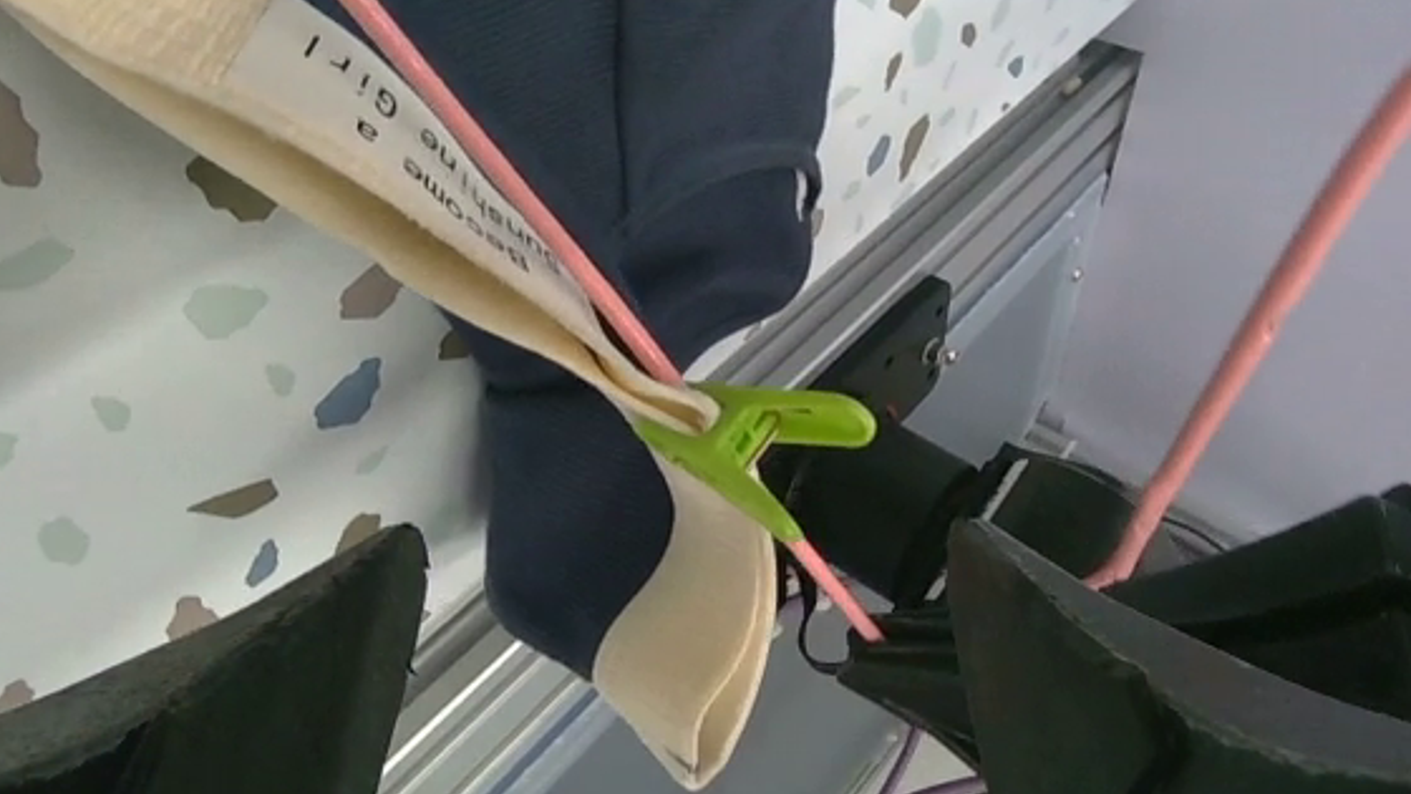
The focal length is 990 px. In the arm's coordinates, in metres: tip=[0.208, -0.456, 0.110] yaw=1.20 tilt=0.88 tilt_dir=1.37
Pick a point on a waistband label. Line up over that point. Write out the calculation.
Waistband label: at (386, 109)
Where the gripper would land: (321, 282)
Error right in the image ≈ 0.001 m
Error up in the image ≈ 0.049 m
Image right, in the arm's axes = (cos(yaw), sin(yaw)) = (cos(1.20), sin(1.20)) = (0.362, 0.932)
Image up, in the arm's axes = (-sin(yaw), cos(yaw)) = (-0.932, 0.362)
Move = error right * image right + error up * image up = 0.001 * (0.362, 0.932) + 0.049 * (-0.932, 0.362) = (-0.045, 0.019) m
Goal = tip + move = (0.208, -0.456) + (-0.045, 0.019) = (0.163, -0.437) m
Length of the move = sqrt((-0.045)^2 + 0.019^2) = 0.049 m
Lined up to begin with (within 0.02 m)? 0.049 >= 0.02, so no
